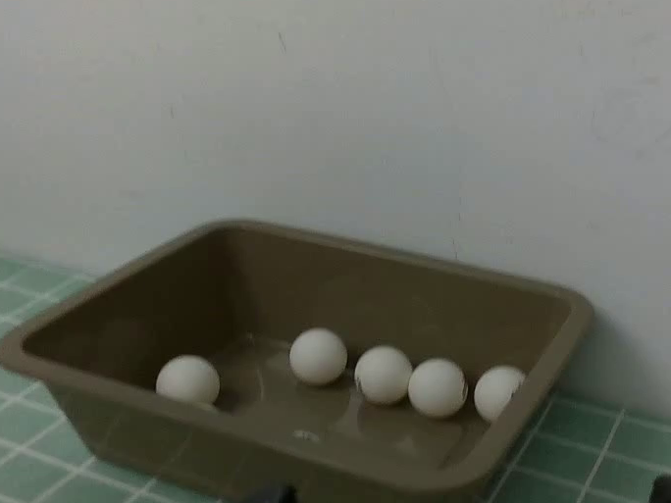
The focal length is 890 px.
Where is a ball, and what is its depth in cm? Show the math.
Position in the image: (438, 383)
Endpoints: (438, 359), (438, 418)
Size in pixels = 418 - 359 = 59 px
Physical size ≈ 3.1 cm
Depth = focal length · physical size / size in pixels = 890 · 3.1 / 59 = 46.8 cm
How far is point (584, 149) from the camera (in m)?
0.448
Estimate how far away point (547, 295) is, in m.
0.469
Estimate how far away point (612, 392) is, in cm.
50.1
